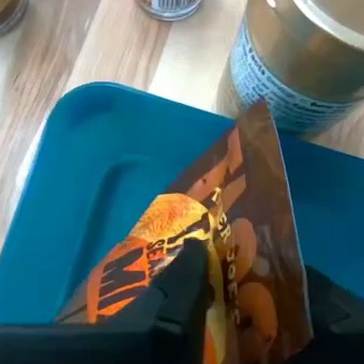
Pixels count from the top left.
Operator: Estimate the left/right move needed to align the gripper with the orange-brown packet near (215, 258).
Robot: My estimate is 0.5 cm left.
